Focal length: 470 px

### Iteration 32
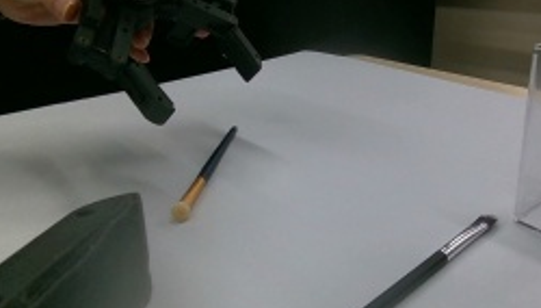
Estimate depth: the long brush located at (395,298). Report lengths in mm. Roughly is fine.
206 mm


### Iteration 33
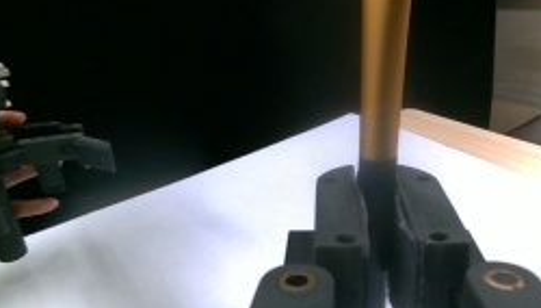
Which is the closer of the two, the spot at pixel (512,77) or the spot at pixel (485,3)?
the spot at pixel (485,3)

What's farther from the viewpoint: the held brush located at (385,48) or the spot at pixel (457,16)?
the spot at pixel (457,16)

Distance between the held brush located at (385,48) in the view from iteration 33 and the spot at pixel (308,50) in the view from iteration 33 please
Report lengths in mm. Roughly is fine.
1513 mm


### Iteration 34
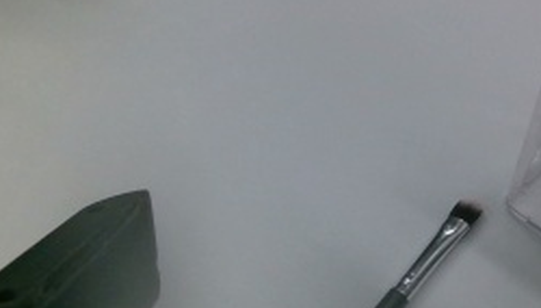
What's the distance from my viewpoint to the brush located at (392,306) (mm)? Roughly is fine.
154 mm


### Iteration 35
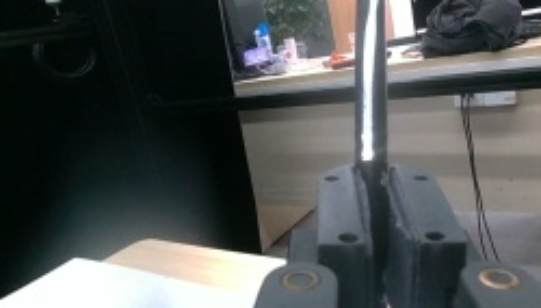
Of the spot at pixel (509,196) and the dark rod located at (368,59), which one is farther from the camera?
the spot at pixel (509,196)

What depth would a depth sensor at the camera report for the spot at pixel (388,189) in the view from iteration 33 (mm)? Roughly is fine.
89 mm

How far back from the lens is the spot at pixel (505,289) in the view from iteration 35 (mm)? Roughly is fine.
64 mm


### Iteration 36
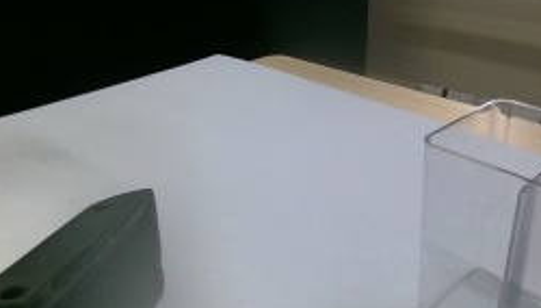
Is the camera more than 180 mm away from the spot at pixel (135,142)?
yep

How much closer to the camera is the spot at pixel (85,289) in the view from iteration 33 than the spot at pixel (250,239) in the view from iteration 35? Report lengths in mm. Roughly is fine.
1114 mm

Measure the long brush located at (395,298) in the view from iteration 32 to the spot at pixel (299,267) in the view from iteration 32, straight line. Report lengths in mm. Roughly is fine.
57 mm

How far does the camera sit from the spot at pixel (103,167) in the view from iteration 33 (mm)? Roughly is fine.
407 mm

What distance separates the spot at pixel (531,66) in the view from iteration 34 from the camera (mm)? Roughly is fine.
231 mm

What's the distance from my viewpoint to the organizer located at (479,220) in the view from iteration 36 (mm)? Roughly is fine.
168 mm

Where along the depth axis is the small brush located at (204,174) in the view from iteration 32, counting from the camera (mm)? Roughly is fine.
353 mm

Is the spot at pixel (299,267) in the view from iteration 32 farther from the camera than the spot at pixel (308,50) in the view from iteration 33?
nope

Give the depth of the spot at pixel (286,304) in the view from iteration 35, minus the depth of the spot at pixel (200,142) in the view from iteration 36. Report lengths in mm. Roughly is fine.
-374 mm

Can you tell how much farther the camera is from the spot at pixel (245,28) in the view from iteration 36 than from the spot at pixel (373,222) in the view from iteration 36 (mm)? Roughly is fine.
887 mm

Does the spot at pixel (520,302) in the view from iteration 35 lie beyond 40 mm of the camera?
yep

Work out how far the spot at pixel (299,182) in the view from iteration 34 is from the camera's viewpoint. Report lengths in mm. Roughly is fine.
206 mm

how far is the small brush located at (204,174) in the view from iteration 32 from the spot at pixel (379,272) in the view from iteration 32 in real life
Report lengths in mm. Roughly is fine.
165 mm

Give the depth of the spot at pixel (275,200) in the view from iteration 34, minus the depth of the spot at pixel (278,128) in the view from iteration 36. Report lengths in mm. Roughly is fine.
-243 mm

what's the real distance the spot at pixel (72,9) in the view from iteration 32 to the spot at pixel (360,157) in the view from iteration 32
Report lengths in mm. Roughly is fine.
221 mm

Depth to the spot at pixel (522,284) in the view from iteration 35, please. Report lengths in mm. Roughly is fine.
64 mm

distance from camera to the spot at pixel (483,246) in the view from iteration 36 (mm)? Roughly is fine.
171 mm

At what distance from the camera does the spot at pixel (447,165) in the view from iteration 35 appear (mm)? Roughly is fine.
1449 mm

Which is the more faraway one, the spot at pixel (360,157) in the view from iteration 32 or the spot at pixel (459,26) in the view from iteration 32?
the spot at pixel (459,26) in the view from iteration 32

